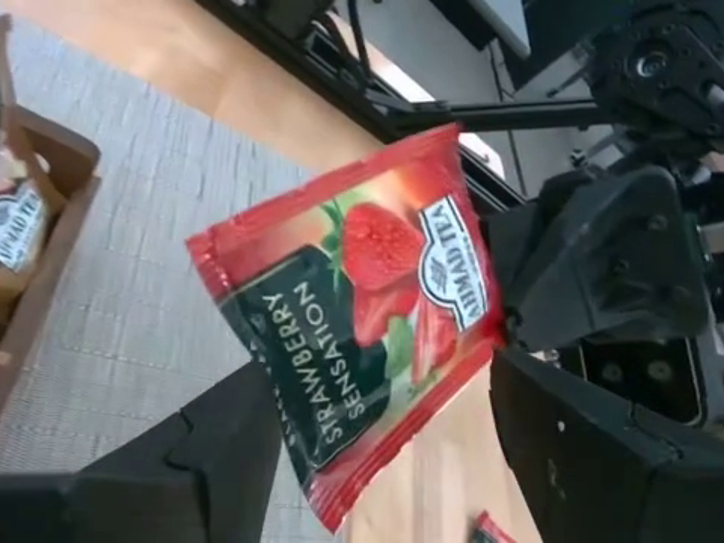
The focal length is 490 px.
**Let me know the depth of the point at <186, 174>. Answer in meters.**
The point at <186, 174> has a depth from the camera of 0.292 m.

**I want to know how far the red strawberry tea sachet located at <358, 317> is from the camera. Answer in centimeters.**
From the lens, the red strawberry tea sachet located at <358, 317> is about 10.5 cm away.

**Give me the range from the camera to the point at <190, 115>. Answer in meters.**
The point at <190, 115> has a depth from the camera of 0.321 m.

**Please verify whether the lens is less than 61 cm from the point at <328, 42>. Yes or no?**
yes

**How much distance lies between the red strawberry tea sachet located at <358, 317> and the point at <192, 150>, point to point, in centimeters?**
Measured in 3D, the distance from the red strawberry tea sachet located at <358, 317> to the point at <192, 150> is 24.4 cm.

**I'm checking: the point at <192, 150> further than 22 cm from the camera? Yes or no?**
yes

